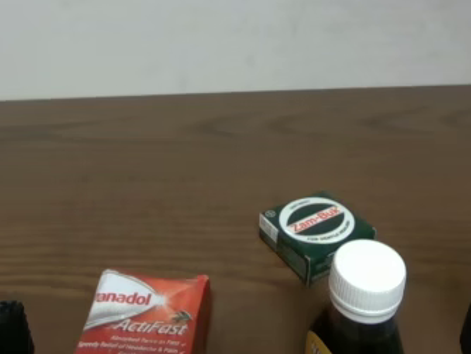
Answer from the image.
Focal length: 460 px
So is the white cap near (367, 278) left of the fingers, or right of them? Right for the white cap near (367, 278).
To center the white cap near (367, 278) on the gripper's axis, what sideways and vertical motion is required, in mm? The sideways and vertical offset from the gripper's axis to the white cap near (367, 278) is 53 millimeters to the right and 50 millimeters down.
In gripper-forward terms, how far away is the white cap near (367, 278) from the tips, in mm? Roughly 72 millimeters ahead of the tips.
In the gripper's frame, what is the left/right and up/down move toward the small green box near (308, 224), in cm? Move 5.5 centimeters to the right and 12.3 centimeters down.
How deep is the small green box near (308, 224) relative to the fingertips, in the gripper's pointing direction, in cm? The small green box near (308, 224): 21.7 centimeters.
